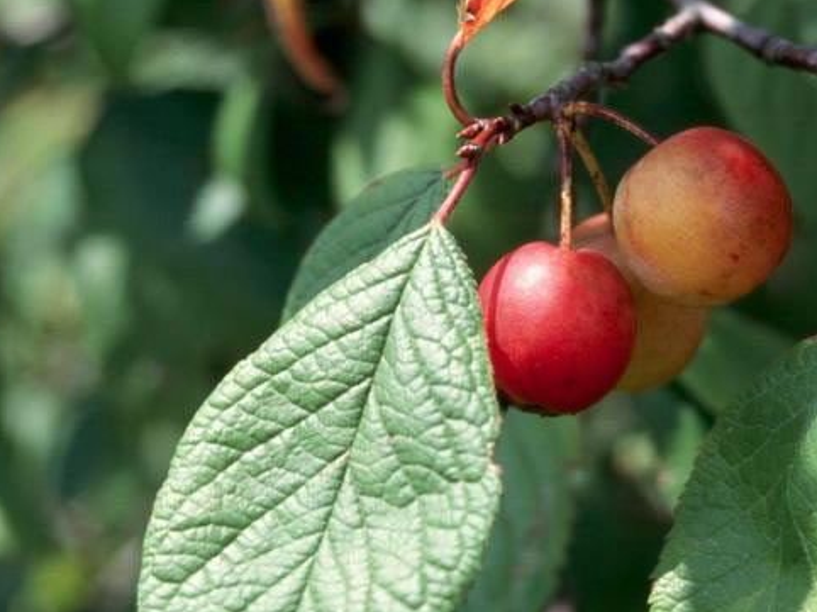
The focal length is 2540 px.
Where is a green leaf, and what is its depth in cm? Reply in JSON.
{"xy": [322, 521], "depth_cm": 33.4}
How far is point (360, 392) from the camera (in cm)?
33.9
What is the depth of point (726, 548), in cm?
34.9
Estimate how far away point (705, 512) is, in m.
0.352
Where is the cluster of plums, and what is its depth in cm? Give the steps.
Pixel: (638, 273)
Opposite edges: (499, 385), (773, 168)
Size in the image = √((773 - 499)² + (385 - 168)²) = 350 px
Actual size ≈ 4.9 cm
Distance from the camera = focal length × actual size / size in the image = 2540 × 4.9 / 350 = 35.6 cm
